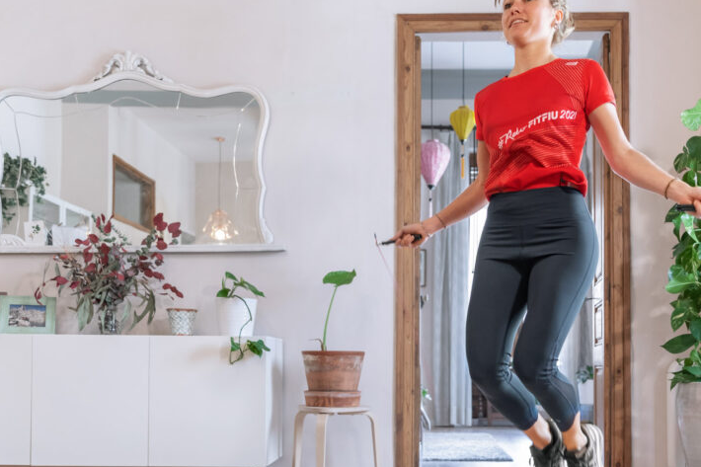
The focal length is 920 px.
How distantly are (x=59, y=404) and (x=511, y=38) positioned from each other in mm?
2416

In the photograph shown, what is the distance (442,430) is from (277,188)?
3.85m

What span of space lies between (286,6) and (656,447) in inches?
100

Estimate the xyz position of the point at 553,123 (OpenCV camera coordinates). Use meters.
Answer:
(0.47, -0.25, 2.10)

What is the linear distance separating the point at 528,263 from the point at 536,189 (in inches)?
6.7

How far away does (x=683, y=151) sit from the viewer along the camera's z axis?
3.68 meters

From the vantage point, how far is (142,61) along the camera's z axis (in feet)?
14.0

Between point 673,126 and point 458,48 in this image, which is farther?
point 458,48

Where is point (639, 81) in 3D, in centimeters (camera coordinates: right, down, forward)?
(128, -67, 404)

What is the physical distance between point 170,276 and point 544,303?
2.48m

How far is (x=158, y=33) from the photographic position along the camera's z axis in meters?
4.29

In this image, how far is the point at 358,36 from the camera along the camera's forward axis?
4.19 meters

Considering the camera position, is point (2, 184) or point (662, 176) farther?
point (2, 184)

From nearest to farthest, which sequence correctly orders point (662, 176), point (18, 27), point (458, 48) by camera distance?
point (662, 176), point (18, 27), point (458, 48)

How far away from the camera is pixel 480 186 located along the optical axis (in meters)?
2.34

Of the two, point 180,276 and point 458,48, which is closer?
point 180,276

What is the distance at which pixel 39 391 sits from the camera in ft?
12.2

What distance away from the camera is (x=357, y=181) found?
162 inches

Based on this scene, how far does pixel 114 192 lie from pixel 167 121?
0.40 m

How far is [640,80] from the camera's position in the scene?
4038 millimetres

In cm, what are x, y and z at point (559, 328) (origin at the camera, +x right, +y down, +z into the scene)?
(45, 21, 198)

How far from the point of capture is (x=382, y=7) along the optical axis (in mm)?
4183

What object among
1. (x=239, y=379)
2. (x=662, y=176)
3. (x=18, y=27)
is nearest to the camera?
(x=662, y=176)
